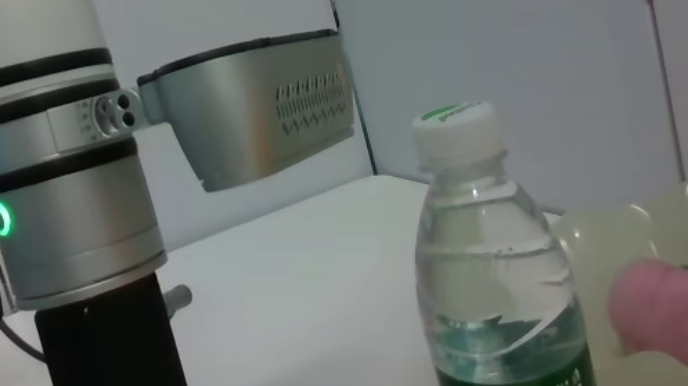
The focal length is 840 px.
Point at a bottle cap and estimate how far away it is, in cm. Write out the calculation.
Position in the image: (461, 134)
Opposite edges: (417, 145), (500, 125)
Size in the image = sqrt((500 - 417)**2 + (145 - 125)**2) = 85 px
Actual size ~ 3.1 cm
Distance from the camera = focal length * actual size / size in the image = 840 * 3.1 / 85 = 30.6 cm
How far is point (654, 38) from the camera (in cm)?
54.2
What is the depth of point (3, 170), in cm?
29.9
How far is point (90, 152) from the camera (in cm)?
30.0
